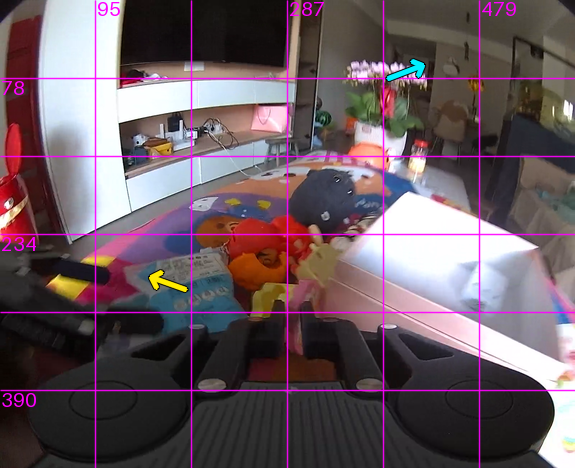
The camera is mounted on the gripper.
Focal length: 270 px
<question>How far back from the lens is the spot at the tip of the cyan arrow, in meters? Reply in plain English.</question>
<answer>Approximately 4.28m.</answer>
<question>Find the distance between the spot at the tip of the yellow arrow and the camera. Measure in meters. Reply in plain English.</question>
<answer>About 0.18m from the camera.</answer>
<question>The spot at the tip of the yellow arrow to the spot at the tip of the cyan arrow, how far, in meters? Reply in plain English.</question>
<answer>Roughly 6.29m in a straight line.</answer>
